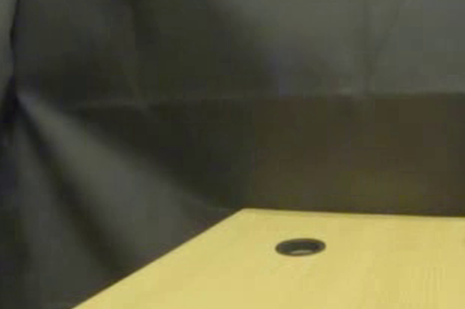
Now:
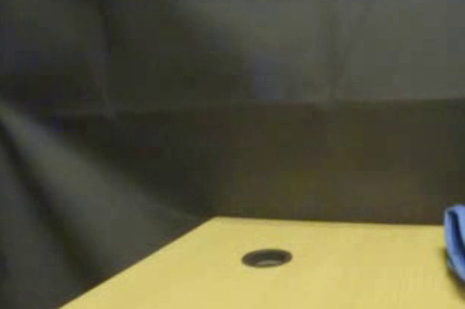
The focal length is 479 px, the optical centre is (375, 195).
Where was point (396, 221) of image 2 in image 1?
[428, 212]
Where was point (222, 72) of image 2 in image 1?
[255, 65]
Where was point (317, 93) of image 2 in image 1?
[349, 86]
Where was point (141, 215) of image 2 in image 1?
[170, 206]
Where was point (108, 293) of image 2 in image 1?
[136, 285]
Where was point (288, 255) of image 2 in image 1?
[322, 244]
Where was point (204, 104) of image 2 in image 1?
[236, 96]
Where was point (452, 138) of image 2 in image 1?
out of view
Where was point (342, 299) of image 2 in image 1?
[380, 285]
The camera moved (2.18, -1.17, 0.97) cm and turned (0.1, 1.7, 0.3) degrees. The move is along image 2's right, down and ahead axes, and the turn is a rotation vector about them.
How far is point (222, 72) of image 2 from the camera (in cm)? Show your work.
Match in image 1: (255, 65)
Lens distortion: too large to triangulate
Depth by eye ~ 59.8 cm
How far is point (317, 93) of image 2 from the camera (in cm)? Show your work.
Match in image 1: (349, 86)
Lens distortion: too large to triangulate
Depth by eye ~ 59.7 cm
